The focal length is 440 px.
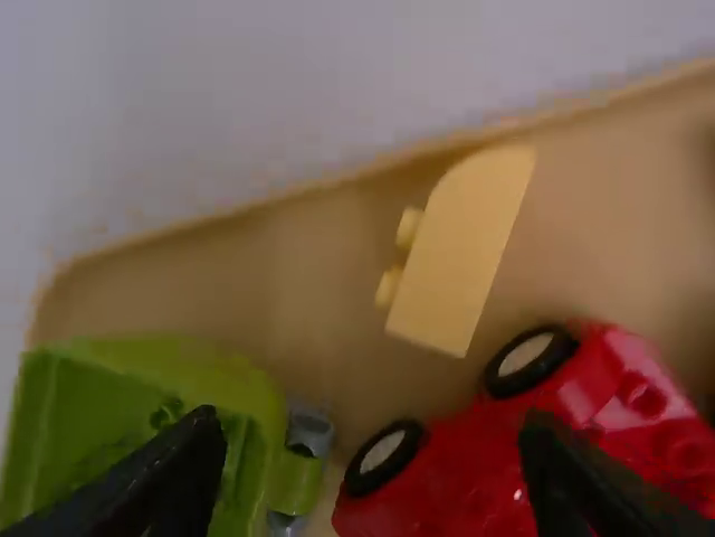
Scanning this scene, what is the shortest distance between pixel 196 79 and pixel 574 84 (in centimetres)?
11.5

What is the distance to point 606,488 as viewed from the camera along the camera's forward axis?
0.202 feet

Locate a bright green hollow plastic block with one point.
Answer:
(135, 404)

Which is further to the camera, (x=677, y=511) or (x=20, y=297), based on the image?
(x=20, y=297)

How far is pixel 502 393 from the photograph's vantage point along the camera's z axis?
0.115 meters

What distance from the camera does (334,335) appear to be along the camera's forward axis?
0.138 m

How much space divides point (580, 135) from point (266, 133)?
0.092m

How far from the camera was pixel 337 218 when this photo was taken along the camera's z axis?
13.3 centimetres

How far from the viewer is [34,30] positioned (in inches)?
5.84

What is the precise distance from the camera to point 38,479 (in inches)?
4.67

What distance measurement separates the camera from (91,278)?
0.151 m

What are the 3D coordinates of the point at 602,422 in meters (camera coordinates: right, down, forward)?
(0.056, 0.036, 0.103)

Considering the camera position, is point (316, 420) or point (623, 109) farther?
point (316, 420)

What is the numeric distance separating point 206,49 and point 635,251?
5.62 inches

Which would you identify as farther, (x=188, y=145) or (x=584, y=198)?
(x=188, y=145)

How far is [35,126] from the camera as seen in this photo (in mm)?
153

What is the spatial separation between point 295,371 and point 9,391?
11.9 cm

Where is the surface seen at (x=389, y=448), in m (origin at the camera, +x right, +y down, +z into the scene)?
(0.006, 0.050, 0.124)
